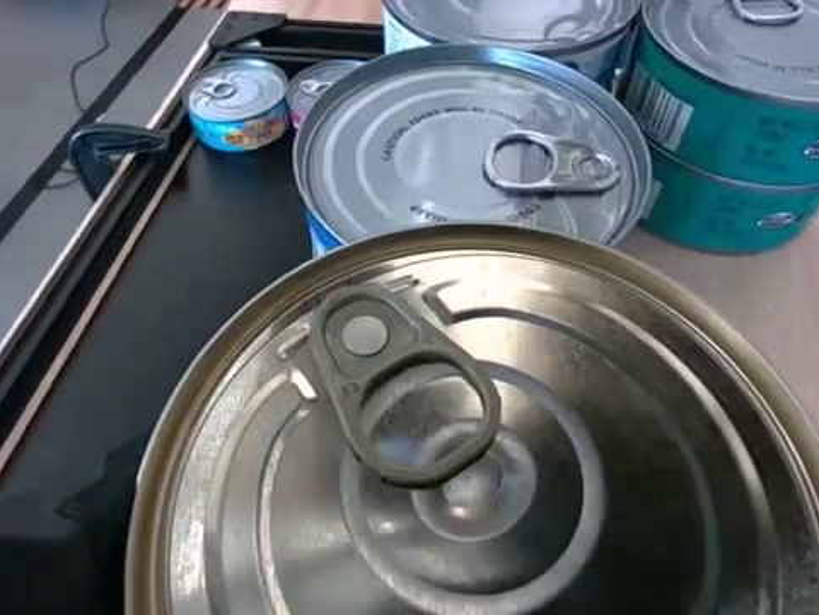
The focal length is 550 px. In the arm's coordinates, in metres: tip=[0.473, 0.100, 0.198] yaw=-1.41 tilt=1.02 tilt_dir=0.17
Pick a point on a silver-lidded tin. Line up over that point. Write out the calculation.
Silver-lidded tin: at (575, 31)
Spot straight below the gripper: (463, 409)
Error right in the image ≈ 0.042 m
Error up in the image ≈ 0.120 m
Image right, in the arm's axes = (cos(yaw), sin(yaw)) = (cos(-1.41), sin(-1.41)) = (0.160, -0.987)
Image up, in the arm's axes = (-sin(yaw), cos(yaw)) = (0.987, 0.160)
Move = error right * image right + error up * image up = 0.042 * (0.160, -0.987) + 0.120 * (0.987, 0.160) = (0.125, -0.022) m
Goal = tip + move = (0.473, 0.100) + (0.125, -0.022) = (0.598, 0.078) m
Distance to move = sqrt(0.125^2 + (-0.022)^2) = 0.127 m
Lined up before the move (within 0.02 m)? 0.127 >= 0.02, so no
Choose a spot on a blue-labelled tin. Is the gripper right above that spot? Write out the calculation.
Blue-labelled tin: at (773, 86)
Spot straight below the gripper: (463, 409)
Error right in the image ≈ 0.092 m
Error up in the image ≈ 0.091 m
Image right, in the arm's axes = (cos(yaw), sin(yaw)) = (cos(-1.41), sin(-1.41)) = (0.160, -0.987)
Image up, in the arm's axes = (-sin(yaw), cos(yaw)) = (0.987, 0.160)
Move = error right * image right + error up * image up = 0.092 * (0.160, -0.987) + 0.091 * (0.987, 0.160) = (0.105, -0.076) m
Goal = tip + move = (0.473, 0.100) + (0.105, -0.076) = (0.578, 0.024) m
Distance to move = sqrt(0.105^2 + (-0.076)^2) = 0.130 m
Lined up (within 0.02 m)? 0.130 >= 0.02, so no
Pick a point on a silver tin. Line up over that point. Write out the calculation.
Silver tin: at (405, 125)
Spot straight below the gripper: (463, 409)
Error right in the image ≈ -0.011 m
Error up in the image ≈ 0.074 m
Image right, in the arm's axes = (cos(yaw), sin(yaw)) = (cos(-1.41), sin(-1.41)) = (0.160, -0.987)
Image up, in the arm's axes = (-sin(yaw), cos(yaw)) = (0.987, 0.160)
Move = error right * image right + error up * image up = -0.011 * (0.160, -0.987) + 0.074 * (0.987, 0.160) = (0.071, 0.023) m
Goal = tip + move = (0.473, 0.100) + (0.071, 0.023) = (0.544, 0.123) m
Distance to move = sqrt(0.071^2 + 0.023^2) = 0.075 m
Lined up before the move (within 0.02 m)? 0.075 >= 0.02, so no
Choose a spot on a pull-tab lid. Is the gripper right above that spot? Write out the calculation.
Pull-tab lid: at (795, 50)
Spot straight below the gripper: (463, 409)
Error right in the image ≈ 0.105 m
Error up in the image ≈ 0.108 m
Image right, in the arm's axes = (cos(yaw), sin(yaw)) = (cos(-1.41), sin(-1.41)) = (0.160, -0.987)
Image up, in the arm's axes = (-sin(yaw), cos(yaw)) = (0.987, 0.160)
Move = error right * image right + error up * image up = 0.105 * (0.160, -0.987) + 0.108 * (0.987, 0.160) = (0.123, -0.086) m
Goal = tip + move = (0.473, 0.100) + (0.123, -0.086) = (0.596, 0.014) m
Distance to move = sqrt(0.123^2 + (-0.086)^2) = 0.150 m
Lined up (within 0.02 m)? 0.150 >= 0.02, so no
